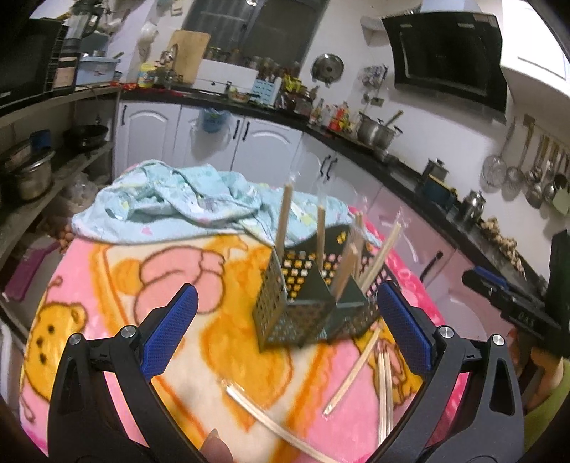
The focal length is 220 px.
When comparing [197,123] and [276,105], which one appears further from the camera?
[276,105]

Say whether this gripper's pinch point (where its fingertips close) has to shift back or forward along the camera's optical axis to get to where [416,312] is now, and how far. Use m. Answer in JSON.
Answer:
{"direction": "back", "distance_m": 0.054}

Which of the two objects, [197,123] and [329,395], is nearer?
[329,395]

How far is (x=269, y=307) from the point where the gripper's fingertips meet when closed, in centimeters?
12.2

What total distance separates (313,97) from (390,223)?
1498 mm

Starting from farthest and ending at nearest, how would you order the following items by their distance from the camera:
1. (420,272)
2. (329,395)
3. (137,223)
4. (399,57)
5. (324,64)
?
(324,64) → (399,57) → (420,272) → (137,223) → (329,395)

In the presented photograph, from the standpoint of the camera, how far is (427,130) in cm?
108.0

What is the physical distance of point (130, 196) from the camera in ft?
1.254

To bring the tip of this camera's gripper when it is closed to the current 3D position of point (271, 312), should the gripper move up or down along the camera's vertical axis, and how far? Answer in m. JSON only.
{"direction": "down", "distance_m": 0.059}

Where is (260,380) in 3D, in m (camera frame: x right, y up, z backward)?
(-0.030, -0.185, -0.217)

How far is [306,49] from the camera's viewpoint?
58.55 inches

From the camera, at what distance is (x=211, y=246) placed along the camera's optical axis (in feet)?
1.267

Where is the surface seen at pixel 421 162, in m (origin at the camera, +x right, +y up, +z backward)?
(0.852, 0.404, -1.140)

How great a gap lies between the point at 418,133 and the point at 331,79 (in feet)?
3.295

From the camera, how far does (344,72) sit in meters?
1.648

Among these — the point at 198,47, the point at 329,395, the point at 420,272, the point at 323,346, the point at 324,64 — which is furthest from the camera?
the point at 324,64

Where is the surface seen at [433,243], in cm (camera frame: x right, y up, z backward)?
(45.5, -5.0, -56.1)

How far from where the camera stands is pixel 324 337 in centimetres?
28.0

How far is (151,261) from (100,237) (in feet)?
0.374

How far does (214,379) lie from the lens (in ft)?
0.657

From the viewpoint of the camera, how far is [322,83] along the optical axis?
169.2 cm

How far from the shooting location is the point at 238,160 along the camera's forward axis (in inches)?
55.16

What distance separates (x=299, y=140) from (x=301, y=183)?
12.51 inches

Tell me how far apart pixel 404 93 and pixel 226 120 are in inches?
50.88

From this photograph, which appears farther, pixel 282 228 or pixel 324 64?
pixel 324 64

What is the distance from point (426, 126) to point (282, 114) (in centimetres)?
105.3

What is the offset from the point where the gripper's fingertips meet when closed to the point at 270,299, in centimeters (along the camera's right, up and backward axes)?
(-1.6, -4.7, -10.7)
